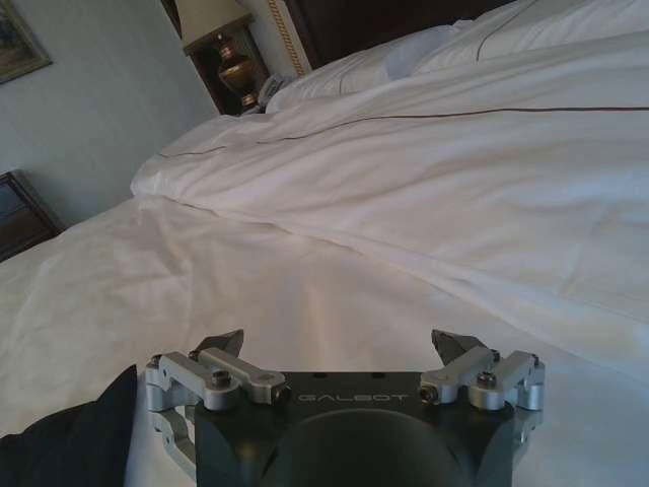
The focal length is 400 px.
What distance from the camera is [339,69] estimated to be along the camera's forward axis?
1.464 metres

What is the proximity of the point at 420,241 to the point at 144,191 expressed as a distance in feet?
3.706

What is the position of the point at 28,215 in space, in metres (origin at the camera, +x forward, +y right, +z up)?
(2.542, -1.876, 0.204)

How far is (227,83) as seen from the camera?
2.274m

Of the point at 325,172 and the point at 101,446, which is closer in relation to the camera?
the point at 101,446

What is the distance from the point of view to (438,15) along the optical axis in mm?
1322

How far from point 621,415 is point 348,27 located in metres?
1.778

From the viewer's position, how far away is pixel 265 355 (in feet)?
1.124

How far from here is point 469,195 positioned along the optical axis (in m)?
0.313

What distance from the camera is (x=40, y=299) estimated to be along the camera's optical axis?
2.392ft

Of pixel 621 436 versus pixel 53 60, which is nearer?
pixel 621 436

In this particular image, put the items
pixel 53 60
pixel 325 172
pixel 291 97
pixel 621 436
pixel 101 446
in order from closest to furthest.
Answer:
pixel 621 436
pixel 101 446
pixel 325 172
pixel 291 97
pixel 53 60

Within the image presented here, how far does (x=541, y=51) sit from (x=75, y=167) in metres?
3.333

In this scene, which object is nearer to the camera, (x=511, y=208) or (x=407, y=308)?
(x=511, y=208)

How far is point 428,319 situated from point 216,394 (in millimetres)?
217

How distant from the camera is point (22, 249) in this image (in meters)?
2.553

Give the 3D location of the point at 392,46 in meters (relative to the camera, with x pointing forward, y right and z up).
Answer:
(1.312, 0.243, 0.668)

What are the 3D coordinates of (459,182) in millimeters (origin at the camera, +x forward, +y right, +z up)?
(326, 115, 53)

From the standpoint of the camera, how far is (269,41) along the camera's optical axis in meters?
2.229

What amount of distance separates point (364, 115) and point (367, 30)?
123.8cm

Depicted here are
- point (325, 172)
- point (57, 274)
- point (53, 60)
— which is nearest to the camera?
point (325, 172)

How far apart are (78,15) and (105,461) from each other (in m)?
3.518

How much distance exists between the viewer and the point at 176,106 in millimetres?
3301
